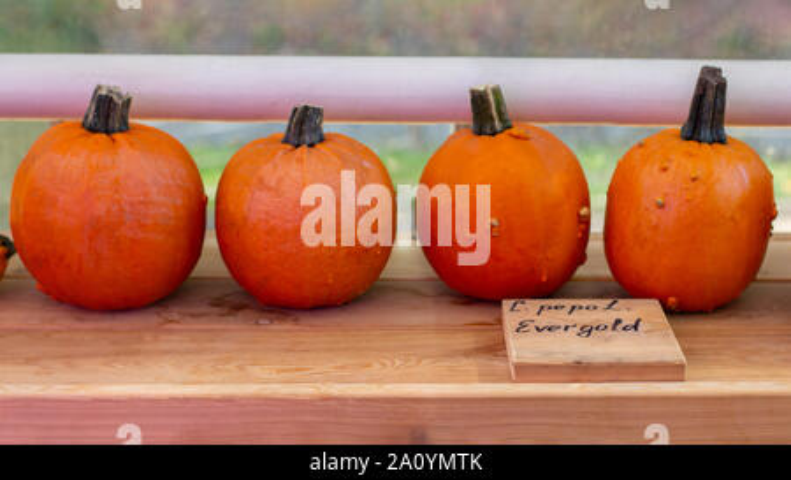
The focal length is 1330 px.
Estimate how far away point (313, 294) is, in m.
1.025
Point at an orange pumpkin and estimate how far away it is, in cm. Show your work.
Position in the image: (689, 210)
Opposite edges: (670, 308), (718, 69)
Size in pixels = sqrt((718 - 670)**2 + (308 - 69)**2) = 244 px
Physical size ~ 18.4 cm
Distance from the camera = focal length * physical size / size in pixels = 1330 * 18.4 / 244 = 100.3 cm
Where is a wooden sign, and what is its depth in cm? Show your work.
Position in the image: (591, 341)
Opposite edges: (505, 334), (681, 350)
Size in pixels = sqrt((681 - 505)**2 + (350 - 334)**2) = 177 px
Physical size ~ 12.5 cm
Distance from the camera = focal length * physical size / size in pixels = 1330 * 12.5 / 177 = 93.9 cm
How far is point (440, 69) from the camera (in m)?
1.136
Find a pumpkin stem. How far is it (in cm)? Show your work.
Position in the image: (707, 108)
Opposite edges: (702, 141), (712, 67)
Size in pixels = sqrt((712 - 702)**2 + (141 - 67)**2) = 75 px
Physical size ~ 5.6 cm
Distance from the camera = focal length * physical size / size in pixels = 1330 * 5.6 / 75 = 99.3 cm
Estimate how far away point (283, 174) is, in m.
0.995
